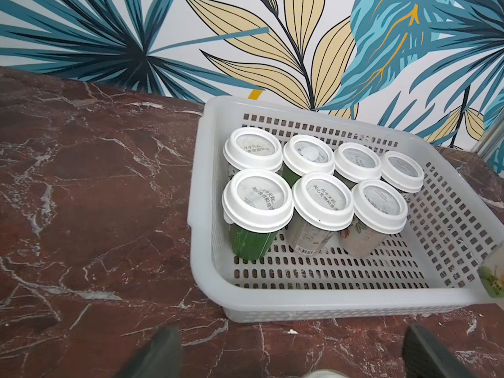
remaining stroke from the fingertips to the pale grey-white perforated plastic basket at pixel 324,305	7 cm
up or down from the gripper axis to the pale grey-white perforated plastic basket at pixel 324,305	down
